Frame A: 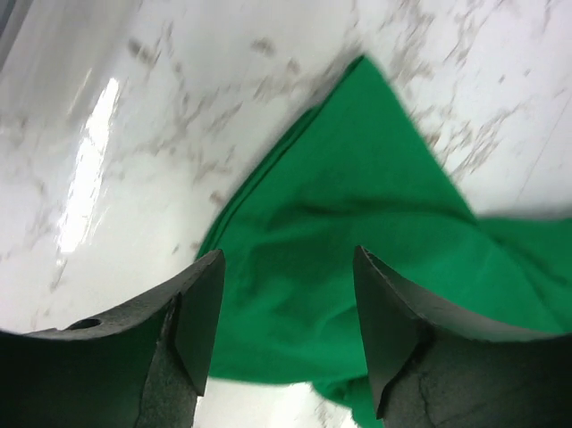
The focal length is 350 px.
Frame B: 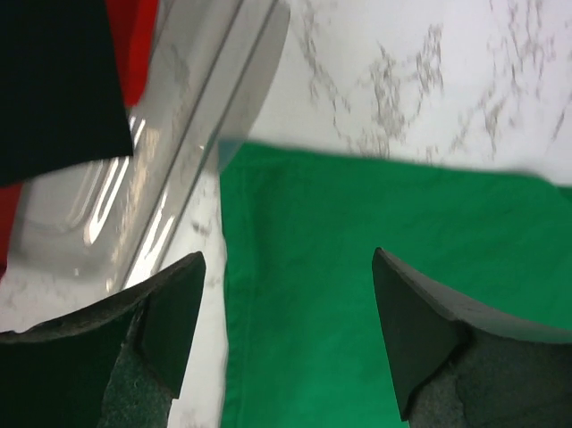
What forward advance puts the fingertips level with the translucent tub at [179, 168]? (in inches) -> 4.5
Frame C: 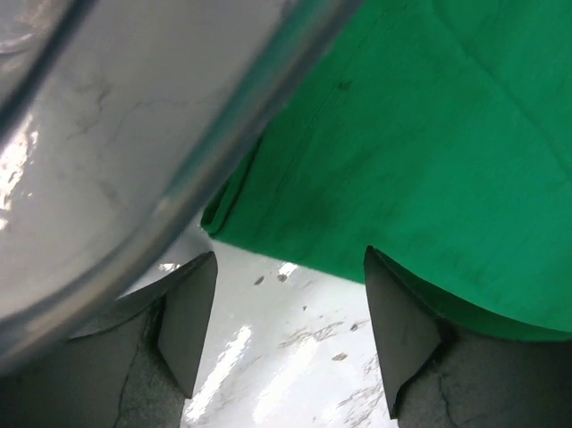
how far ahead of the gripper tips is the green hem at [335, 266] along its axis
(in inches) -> 0.6
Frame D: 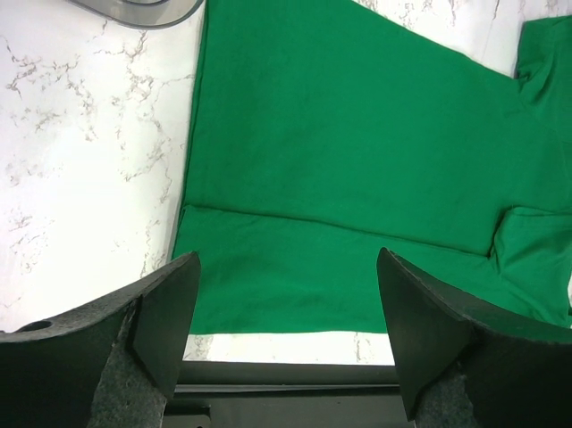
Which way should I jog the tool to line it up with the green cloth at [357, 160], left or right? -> right
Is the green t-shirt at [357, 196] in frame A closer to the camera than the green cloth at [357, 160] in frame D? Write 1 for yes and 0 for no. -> 1
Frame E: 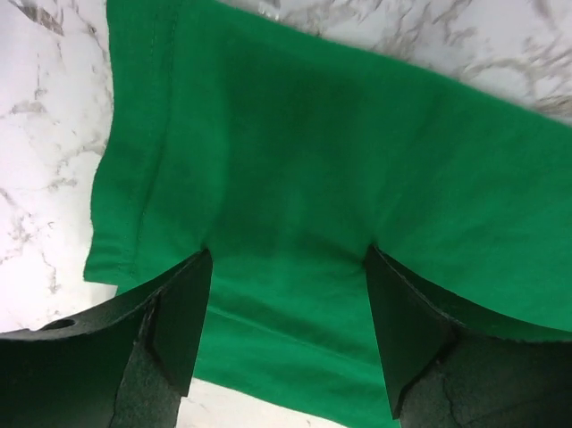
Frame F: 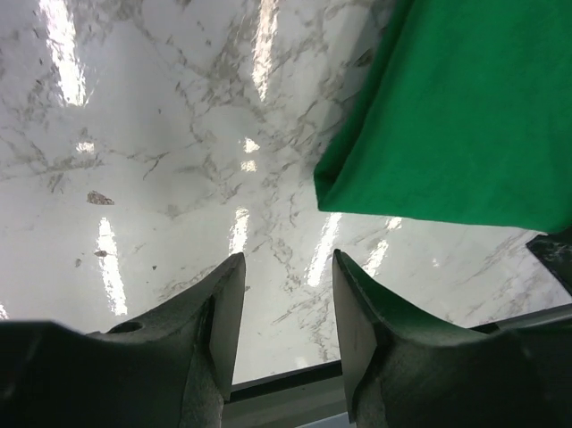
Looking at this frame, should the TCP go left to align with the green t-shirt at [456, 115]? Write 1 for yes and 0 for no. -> 0
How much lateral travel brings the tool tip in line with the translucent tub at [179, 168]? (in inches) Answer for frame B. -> left 3.2
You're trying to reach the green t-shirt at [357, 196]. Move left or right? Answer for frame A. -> right
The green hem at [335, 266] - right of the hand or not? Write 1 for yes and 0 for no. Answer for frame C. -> 1
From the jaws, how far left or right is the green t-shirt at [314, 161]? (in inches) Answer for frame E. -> right 0.4
